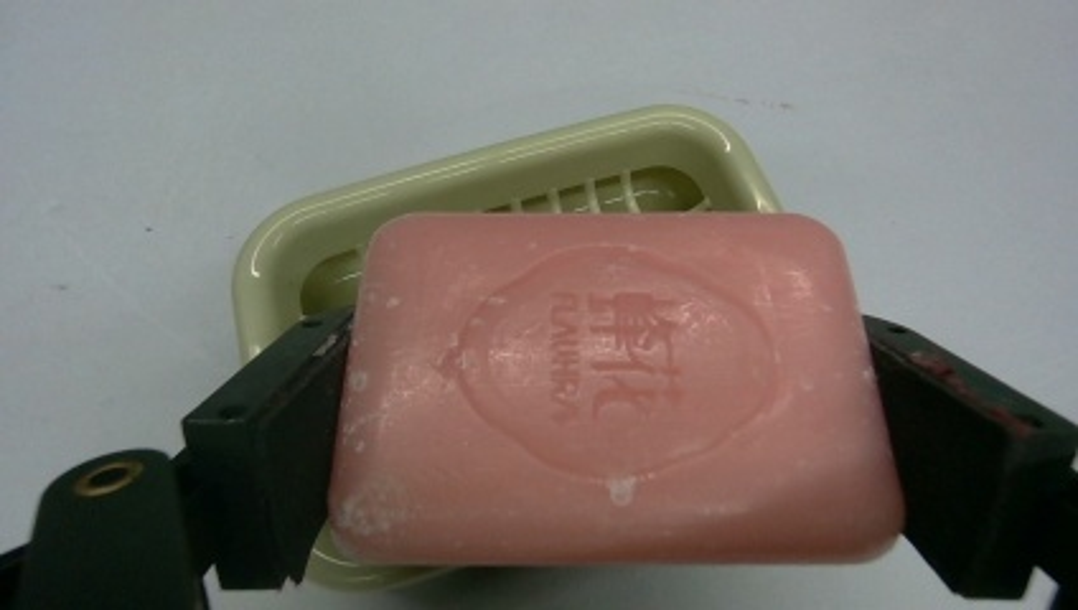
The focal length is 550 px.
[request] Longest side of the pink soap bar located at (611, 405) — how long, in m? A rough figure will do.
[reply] Best guess, 0.07 meters.
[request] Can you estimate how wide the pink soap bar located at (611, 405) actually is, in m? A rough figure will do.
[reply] Around 0.05 meters, I'd say.
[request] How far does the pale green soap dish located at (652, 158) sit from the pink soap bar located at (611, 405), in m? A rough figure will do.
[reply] roughly 0.09 meters
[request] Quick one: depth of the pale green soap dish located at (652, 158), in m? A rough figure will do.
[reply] The depth is 0.14 meters.
